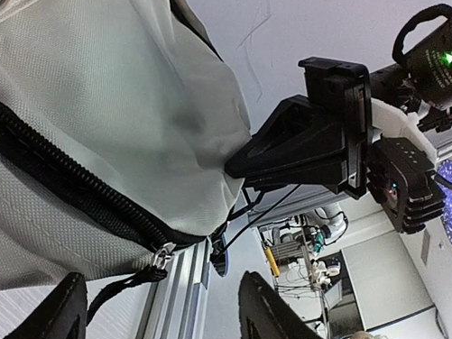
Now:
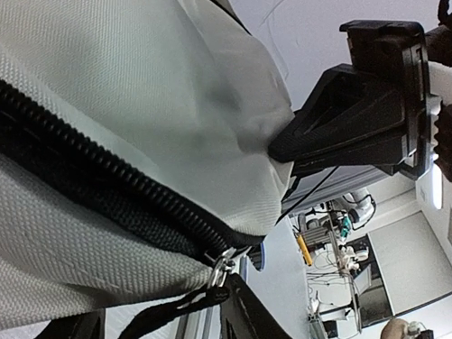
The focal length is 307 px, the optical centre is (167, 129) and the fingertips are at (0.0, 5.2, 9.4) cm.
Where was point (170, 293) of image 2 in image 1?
[125, 270]
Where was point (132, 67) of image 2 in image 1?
[111, 98]
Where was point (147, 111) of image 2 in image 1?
[120, 134]
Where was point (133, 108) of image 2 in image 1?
[109, 132]
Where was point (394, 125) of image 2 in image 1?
[335, 152]
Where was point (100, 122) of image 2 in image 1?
[84, 143]
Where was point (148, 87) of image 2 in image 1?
[122, 115]
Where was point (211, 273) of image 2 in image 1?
[153, 257]
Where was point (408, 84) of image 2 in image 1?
[349, 118]
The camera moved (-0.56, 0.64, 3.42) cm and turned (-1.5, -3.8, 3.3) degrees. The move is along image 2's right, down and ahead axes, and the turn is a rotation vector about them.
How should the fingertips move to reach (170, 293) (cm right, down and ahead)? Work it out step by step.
Match in image 1: (125, 270)
Lens distortion: noticeable, but triangulation still works here
Corrected for the turn = (125, 270) rotated by (1.5, 3.8, -3.3) degrees = (154, 261)
Parallax in y = 261 − 293 = -32 px
Pixels from centre = 261 − 129 = 132 px
Depth = (focal length × move down − pixels from centre × move ahead) ÷ parallax = (307 × 0.64 − 132 × 3.42) ÷ (-32) = (196.48 − 451.44) ÷ (-32) = -254.96 ÷ (-32) = 8.0 cm
Right of the camera ≈ 0.1 cm
Down from the camera ≈ 4.7 cm
Offset = (right, down, depth) − fingertips = (0.1, 4.7, 8.0) − (0.0, 5.2, 9.4) = (0.1, -0.5, -1.4) cm
Between the fingers? maybe
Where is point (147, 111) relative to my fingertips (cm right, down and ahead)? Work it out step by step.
Match in image 1: (120, 134)
Lens distortion: small
Corrected for the turn = (120, 134) rotated by (1.5, 3.8, -3.3) degrees = (141, 128)
Parallax in y = 128 − 111 = 17 px
Pixels from centre = 128 − 129 = -1 px
Depth = (focal length × move down − pixels from centre × move ahead) ÷ parallax = (307 × 0.64 − (-1) × 3.42) ÷ 17 = (196.48 − (-3.42)) ÷ 17 = 199.9 ÷ 17 = 11.8 cm
Right of the camera = (x − centre x) × depth ÷ focal length = (147 − 167) × 11.8 ÷ 307 = -0.8 cm
Down from the camera = (y − centre y) × depth ÷ focal length = (111 − 129) × 11.8 ÷ 307 = -0.7 cm
Offset = (right, down, depth) − fingertips = (-0.8, -0.7, 11.8) − (0.0, 5.2, 9.4) = (-0.8, -5.9, 2.4) cm
Between the fingers? no
